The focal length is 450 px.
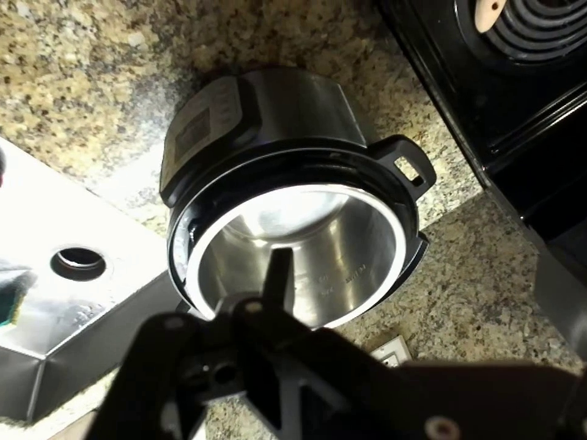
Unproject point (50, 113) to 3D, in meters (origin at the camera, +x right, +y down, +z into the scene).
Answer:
(-0.253, -0.112, 0.495)

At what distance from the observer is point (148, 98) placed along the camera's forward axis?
1.643 ft

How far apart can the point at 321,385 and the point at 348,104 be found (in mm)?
403

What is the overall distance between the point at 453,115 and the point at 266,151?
0.27m

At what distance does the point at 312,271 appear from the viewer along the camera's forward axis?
501mm

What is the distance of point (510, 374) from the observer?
0.295 feet

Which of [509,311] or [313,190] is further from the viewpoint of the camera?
[509,311]

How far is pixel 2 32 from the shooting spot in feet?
1.44

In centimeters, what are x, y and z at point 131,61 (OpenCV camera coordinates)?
(-16.3, -16.1, 47.3)

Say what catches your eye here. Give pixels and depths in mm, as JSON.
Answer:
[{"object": "stainless-steel sink", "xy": [93, 330], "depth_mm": 939}, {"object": "black coil-burner electric stove", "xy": [583, 110], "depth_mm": 515}, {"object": "shiny steel inner pot", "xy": [337, 268], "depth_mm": 487}]

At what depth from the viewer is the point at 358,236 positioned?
18.40 inches

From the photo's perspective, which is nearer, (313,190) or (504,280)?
(313,190)

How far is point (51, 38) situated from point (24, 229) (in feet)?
1.41

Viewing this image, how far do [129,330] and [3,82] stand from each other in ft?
1.69

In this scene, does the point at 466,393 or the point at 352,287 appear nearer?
the point at 466,393

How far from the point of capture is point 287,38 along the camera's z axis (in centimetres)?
48.0

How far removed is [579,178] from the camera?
0.48 metres

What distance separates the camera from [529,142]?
0.54 metres
